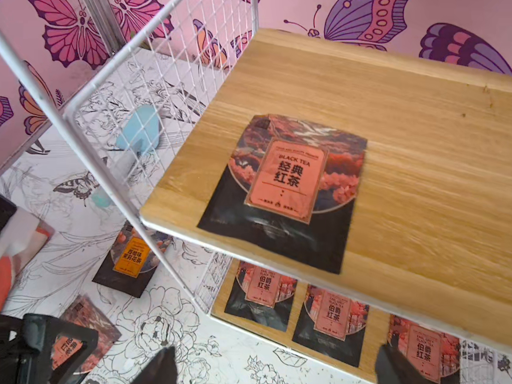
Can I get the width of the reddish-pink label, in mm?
38 millimetres
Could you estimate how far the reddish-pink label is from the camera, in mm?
174 millimetres
